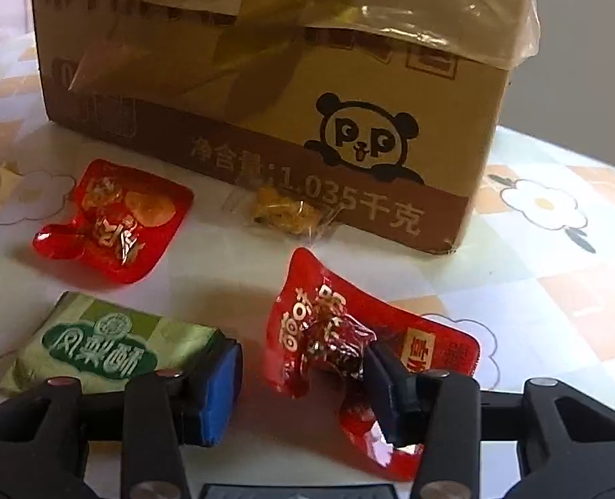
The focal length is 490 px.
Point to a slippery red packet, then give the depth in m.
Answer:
(336, 324), 0.159 m

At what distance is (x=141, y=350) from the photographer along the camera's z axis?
152 mm

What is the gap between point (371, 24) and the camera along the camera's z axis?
0.579 feet

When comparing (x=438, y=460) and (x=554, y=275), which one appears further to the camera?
(x=554, y=275)

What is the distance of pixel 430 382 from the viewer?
0.097m

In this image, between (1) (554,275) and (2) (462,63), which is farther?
(1) (554,275)

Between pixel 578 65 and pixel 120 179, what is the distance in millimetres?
1305

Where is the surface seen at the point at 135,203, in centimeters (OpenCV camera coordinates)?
(-8.0, -2.1, 22.1)

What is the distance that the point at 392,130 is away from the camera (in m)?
0.203

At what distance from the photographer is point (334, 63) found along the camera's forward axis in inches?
7.72

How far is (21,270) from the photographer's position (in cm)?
20.0

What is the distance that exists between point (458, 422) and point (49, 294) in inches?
6.97

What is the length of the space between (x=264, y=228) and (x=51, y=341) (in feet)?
0.380

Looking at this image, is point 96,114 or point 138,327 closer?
point 138,327

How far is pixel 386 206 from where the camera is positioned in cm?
22.5

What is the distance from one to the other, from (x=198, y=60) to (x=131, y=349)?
0.135 m

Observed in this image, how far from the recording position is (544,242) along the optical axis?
0.804ft

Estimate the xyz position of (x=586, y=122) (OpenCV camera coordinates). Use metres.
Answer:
(0.789, -0.351, 1.206)
